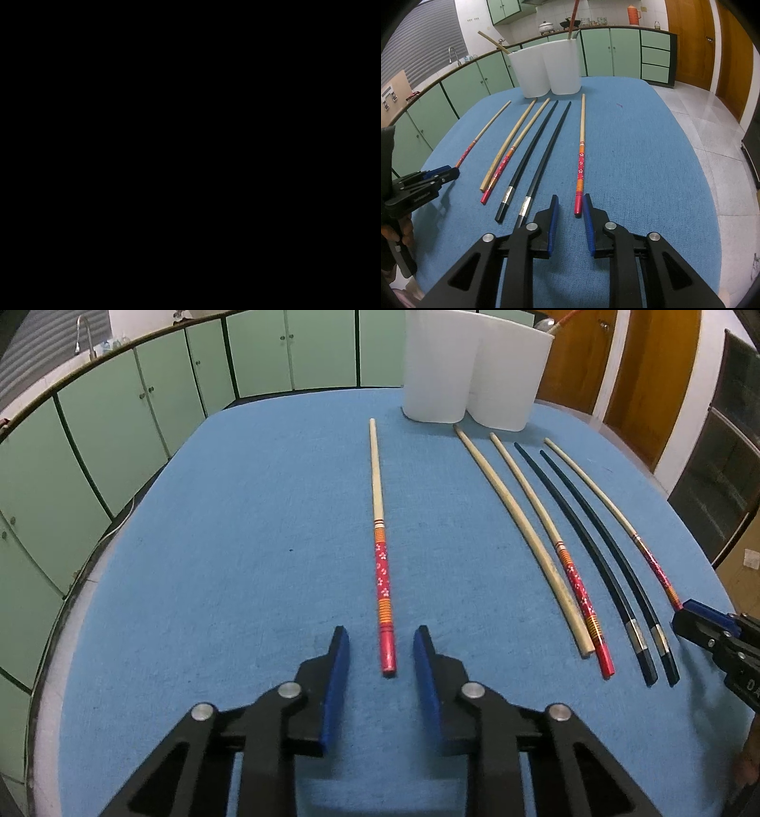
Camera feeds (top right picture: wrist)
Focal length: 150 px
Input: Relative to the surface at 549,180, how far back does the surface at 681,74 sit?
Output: 137.2 centimeters
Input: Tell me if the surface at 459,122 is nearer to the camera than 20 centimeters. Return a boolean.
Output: false
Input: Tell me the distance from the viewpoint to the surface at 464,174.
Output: 18.2 centimeters
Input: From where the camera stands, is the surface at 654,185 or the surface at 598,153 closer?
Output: the surface at 654,185
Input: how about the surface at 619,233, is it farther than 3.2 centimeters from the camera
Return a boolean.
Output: true
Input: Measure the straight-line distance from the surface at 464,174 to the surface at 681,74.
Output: 278.2 centimeters
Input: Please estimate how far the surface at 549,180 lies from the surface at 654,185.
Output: 10.7 centimeters
